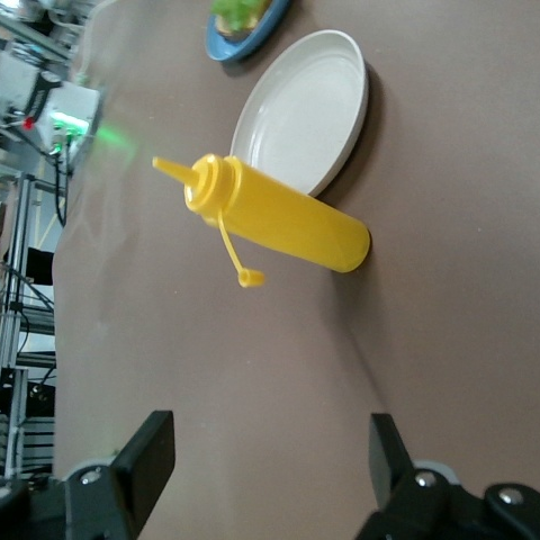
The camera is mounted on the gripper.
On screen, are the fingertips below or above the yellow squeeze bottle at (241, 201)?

Below.

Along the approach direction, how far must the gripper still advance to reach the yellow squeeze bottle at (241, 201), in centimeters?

11.6 centimeters.

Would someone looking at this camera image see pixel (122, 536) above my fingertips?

No.

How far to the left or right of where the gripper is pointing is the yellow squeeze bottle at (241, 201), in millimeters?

Left 26 millimeters.

